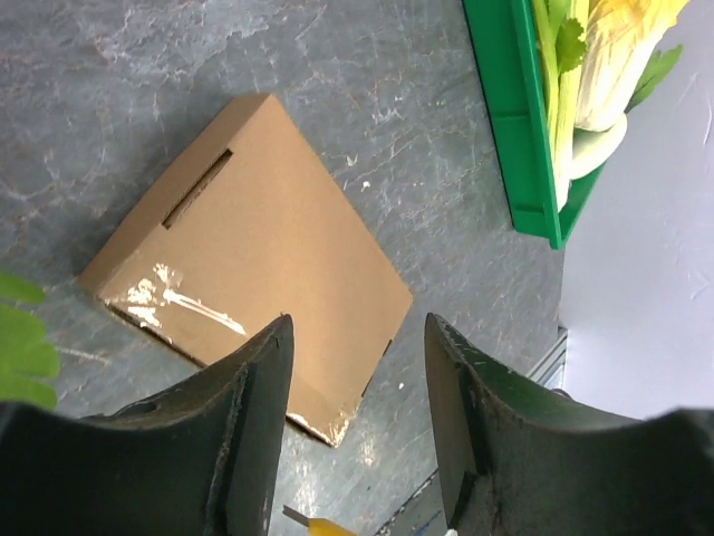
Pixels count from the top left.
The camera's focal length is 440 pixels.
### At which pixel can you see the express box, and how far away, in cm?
x=251, y=257, 23 cm

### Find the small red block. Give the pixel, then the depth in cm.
Not in the image.

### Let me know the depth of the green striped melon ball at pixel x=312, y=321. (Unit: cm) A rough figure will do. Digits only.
No green striped melon ball visible.

